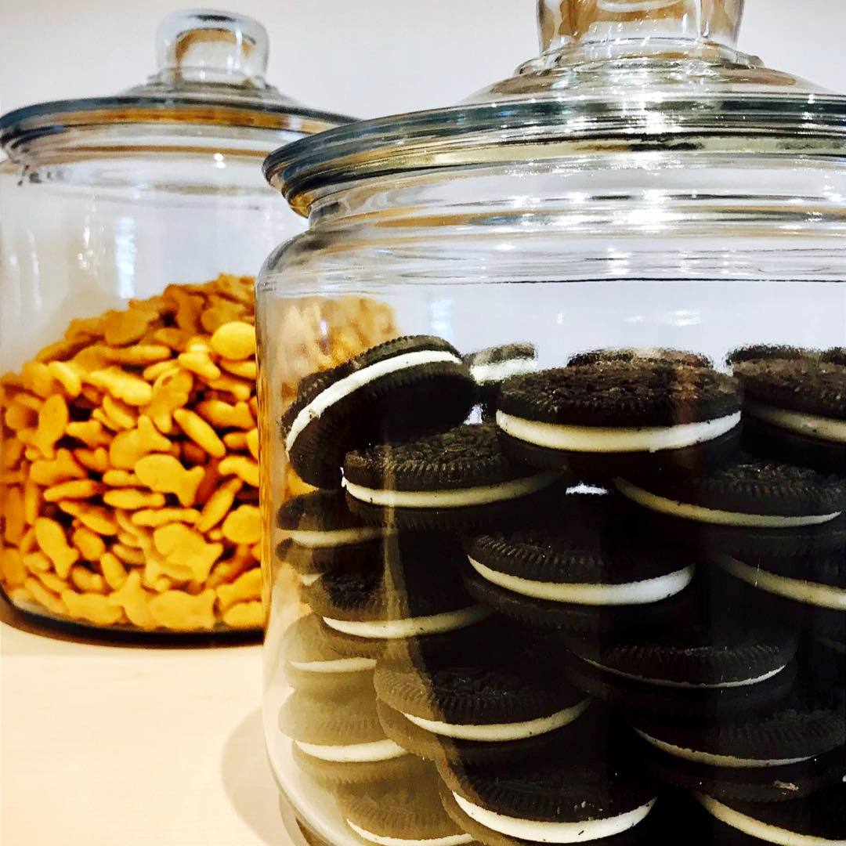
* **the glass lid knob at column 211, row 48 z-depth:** 41.7 centimetres
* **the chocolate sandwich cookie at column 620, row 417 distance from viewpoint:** 24.2 centimetres
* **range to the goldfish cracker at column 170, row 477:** 37.2 centimetres
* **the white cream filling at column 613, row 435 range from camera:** 24.3 centimetres
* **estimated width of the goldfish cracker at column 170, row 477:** 1.4 centimetres
